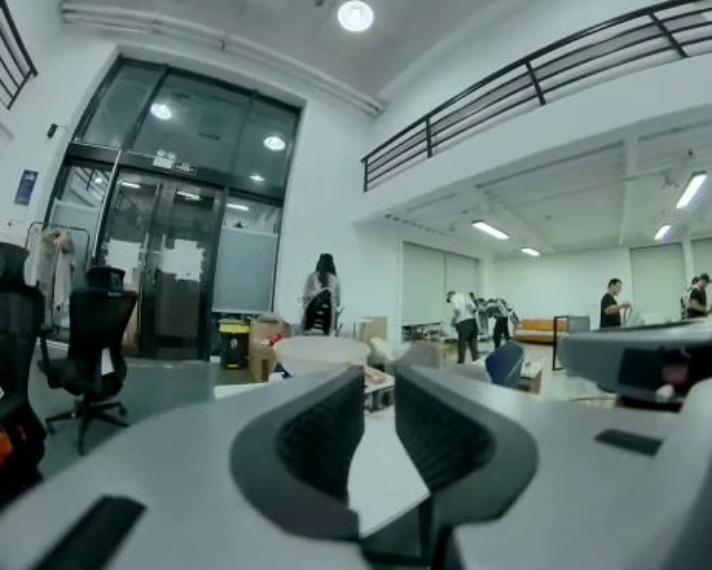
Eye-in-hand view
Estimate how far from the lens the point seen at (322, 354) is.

0.83 metres

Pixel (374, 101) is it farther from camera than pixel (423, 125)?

Yes

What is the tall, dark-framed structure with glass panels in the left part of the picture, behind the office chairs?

A glass double door with windows around it

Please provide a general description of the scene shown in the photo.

The photo shows a spacious indoor room with white walls, a high ceiling and a railed upper level. Several people are standing in the background among tables and other furnishings. The dark jaws of a gripper occupy the foreground.

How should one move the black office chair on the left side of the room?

One should hold it by the backrest and roll it slowly on its casters, keeping the path clear.

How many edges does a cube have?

A cube has twelve edges.

